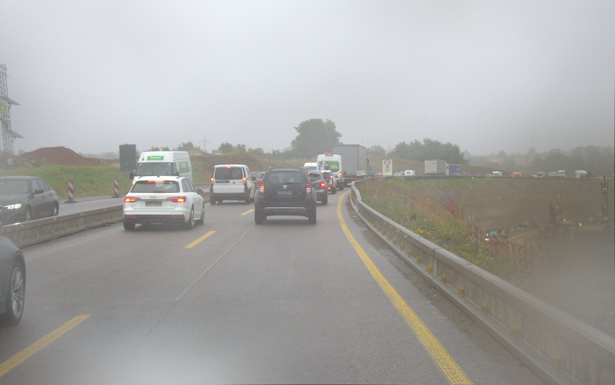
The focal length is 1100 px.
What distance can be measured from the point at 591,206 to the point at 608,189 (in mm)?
167

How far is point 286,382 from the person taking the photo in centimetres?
805

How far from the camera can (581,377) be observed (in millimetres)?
7310

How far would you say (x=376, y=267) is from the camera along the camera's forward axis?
17583mm

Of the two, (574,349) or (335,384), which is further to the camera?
(335,384)

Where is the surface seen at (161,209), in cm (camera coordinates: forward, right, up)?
(2750, -362, -53)

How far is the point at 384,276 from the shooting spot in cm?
1611

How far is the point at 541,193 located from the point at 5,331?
5.34m

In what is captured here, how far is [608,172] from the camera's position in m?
7.36

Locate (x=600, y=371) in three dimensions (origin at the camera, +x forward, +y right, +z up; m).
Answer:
(7.30, 1.96, -1.20)

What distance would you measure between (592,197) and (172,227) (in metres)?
20.8

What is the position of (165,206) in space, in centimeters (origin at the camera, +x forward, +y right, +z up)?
(2752, -352, -44)

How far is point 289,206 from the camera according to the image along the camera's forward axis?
3090cm

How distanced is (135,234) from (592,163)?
20.9 m

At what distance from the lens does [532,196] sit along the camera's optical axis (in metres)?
7.47

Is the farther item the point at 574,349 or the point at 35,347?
the point at 35,347

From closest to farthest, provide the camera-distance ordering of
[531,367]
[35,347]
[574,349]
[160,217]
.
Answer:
[574,349], [531,367], [35,347], [160,217]

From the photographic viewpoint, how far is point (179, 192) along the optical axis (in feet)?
90.7

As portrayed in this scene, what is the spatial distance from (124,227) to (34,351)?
1839 centimetres

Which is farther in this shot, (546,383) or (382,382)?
(546,383)

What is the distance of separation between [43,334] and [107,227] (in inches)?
681

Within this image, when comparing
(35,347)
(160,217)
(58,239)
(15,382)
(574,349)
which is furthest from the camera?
(160,217)

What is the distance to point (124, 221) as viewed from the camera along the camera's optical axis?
32.5 metres
